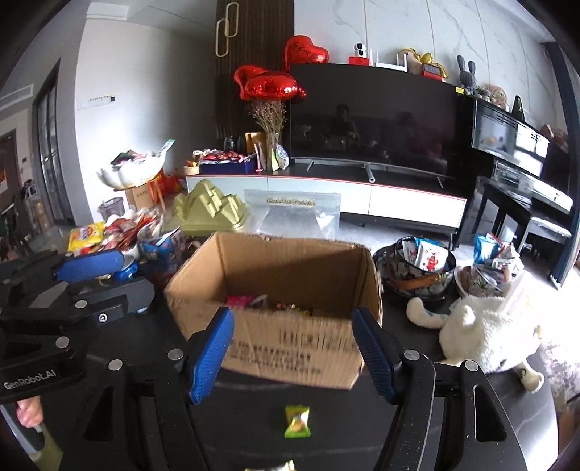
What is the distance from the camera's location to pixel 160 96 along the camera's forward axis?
186.5 cm

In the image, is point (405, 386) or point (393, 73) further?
point (393, 73)

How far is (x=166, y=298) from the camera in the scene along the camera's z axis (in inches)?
8.60

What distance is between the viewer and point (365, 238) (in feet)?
4.599

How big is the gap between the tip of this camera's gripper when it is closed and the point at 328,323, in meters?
0.069

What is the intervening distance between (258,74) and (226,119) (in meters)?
0.547

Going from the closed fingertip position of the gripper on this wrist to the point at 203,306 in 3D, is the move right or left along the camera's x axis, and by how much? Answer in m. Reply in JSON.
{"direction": "left", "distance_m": 0.092}

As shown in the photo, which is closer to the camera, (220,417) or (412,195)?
(220,417)

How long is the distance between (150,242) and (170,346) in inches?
7.37

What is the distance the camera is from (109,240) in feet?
1.293

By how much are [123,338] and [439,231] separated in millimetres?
1608

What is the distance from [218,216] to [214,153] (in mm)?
1266

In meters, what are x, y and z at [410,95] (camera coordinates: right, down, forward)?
(0.766, -1.008, 1.052)

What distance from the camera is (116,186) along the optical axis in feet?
1.260

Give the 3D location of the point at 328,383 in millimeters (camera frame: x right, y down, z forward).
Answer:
(45, 174, 252)

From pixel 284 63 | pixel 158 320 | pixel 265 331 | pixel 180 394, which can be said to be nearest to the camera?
pixel 180 394

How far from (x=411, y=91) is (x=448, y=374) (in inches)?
63.81

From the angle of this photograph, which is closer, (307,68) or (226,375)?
(226,375)

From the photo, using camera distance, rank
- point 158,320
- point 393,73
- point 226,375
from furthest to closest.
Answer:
point 393,73 → point 158,320 → point 226,375

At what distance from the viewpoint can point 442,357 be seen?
282 mm

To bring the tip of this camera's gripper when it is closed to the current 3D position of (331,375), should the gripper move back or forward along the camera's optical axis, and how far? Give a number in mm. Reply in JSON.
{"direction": "forward", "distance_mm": 108}

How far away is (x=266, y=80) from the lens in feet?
3.340

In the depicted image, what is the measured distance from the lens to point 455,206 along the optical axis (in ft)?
3.654

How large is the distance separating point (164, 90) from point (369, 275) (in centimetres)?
306.0

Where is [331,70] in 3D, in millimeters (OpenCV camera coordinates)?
(247, -1157, 1089)

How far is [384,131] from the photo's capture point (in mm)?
1257

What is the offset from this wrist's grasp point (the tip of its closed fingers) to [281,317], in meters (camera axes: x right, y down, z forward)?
(-0.012, 0.024, 0.064)
